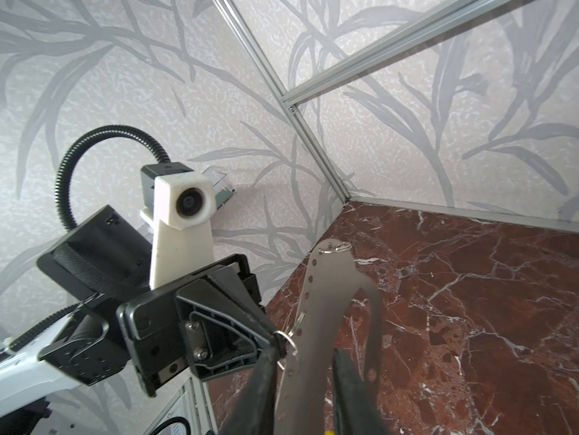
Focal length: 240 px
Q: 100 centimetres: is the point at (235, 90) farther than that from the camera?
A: no
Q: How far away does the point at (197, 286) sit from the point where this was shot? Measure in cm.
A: 17.4 centimetres
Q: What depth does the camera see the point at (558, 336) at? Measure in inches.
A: 12.9 inches
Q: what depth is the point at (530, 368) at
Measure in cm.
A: 32.5 centimetres
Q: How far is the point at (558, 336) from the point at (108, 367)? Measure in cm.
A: 56.5 centimetres
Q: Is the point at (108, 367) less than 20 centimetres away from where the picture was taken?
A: no
